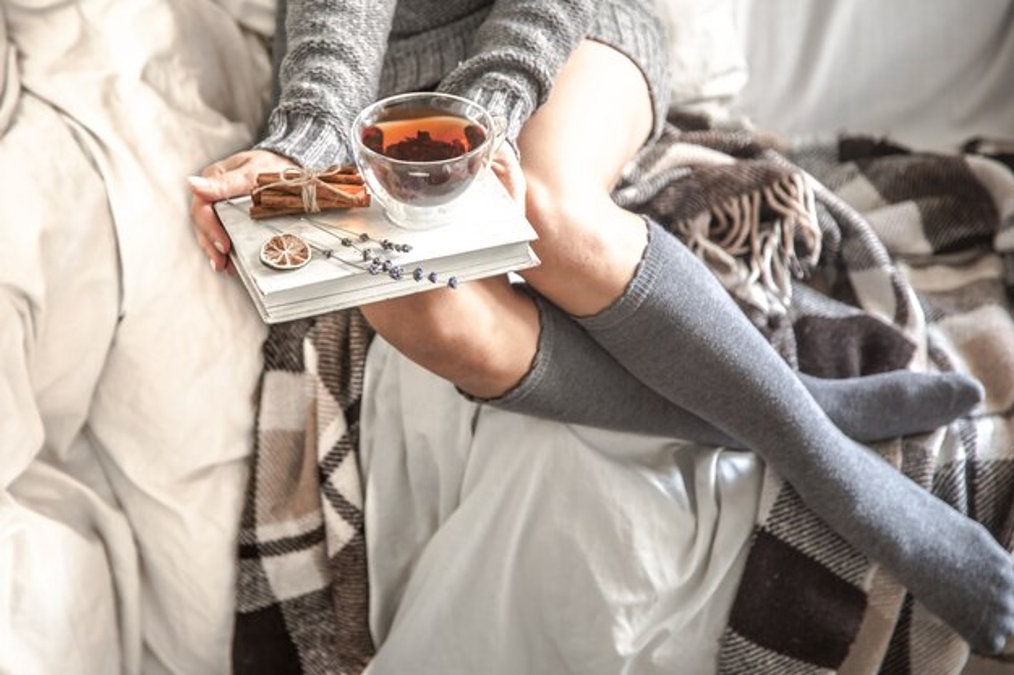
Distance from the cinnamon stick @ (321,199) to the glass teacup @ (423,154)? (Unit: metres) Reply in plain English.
About 0.08 m.
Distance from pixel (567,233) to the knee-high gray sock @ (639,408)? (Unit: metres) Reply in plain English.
About 0.18 m.
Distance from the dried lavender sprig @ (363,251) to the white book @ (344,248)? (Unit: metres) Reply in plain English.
About 0.02 m.
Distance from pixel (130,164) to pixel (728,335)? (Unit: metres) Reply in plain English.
About 0.53 m.
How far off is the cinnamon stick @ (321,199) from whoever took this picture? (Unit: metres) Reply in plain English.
Depth: 1.16 m.
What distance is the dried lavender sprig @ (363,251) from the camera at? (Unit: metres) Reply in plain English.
1.12 m, roughly.
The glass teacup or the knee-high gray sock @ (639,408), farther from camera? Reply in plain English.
It would be the knee-high gray sock.
